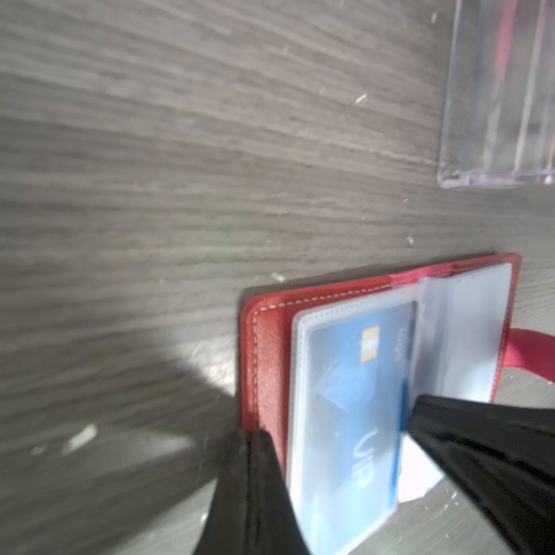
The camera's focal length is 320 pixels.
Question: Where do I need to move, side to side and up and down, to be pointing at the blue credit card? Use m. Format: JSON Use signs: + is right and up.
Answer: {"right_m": 0.04, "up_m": 0.02}

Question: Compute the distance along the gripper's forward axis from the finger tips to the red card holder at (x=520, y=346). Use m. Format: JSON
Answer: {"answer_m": 0.06}

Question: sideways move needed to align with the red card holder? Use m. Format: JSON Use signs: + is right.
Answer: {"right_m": 0.14}

